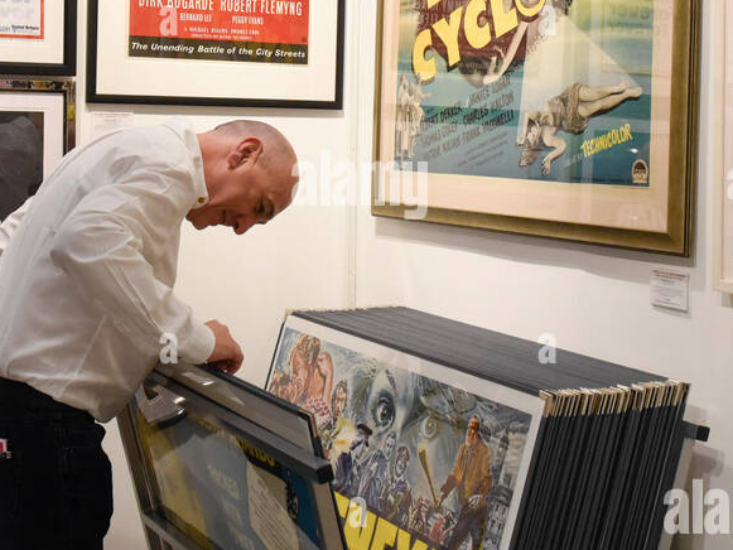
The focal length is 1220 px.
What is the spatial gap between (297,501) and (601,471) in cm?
67

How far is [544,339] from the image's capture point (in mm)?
3059

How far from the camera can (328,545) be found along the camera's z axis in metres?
1.98

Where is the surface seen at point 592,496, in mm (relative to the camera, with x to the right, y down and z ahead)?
(440, 431, 2393)

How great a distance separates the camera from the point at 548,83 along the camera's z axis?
298 cm

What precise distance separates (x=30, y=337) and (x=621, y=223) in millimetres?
1306

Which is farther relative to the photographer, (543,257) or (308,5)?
(308,5)

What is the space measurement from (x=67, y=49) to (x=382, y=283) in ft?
3.84

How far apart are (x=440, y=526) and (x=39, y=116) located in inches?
67.0

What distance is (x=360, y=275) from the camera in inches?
154

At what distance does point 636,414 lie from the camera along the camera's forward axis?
94.9 inches

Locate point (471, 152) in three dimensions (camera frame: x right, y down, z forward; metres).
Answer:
(0.28, -0.33, 3.28)

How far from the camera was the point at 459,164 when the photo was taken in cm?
333

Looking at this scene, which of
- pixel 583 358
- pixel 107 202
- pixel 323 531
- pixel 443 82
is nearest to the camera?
pixel 323 531

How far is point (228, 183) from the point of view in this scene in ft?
8.45

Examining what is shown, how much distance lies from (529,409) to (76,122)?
69.6 inches

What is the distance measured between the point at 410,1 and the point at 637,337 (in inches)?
52.4

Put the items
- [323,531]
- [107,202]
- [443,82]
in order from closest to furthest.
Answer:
1. [323,531]
2. [107,202]
3. [443,82]

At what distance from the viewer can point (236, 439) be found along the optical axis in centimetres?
221

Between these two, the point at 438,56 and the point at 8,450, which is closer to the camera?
the point at 8,450

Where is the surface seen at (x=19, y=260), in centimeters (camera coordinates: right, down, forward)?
(-72, -3, 254)

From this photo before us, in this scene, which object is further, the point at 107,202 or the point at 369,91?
the point at 369,91

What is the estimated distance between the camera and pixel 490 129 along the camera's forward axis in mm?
3192
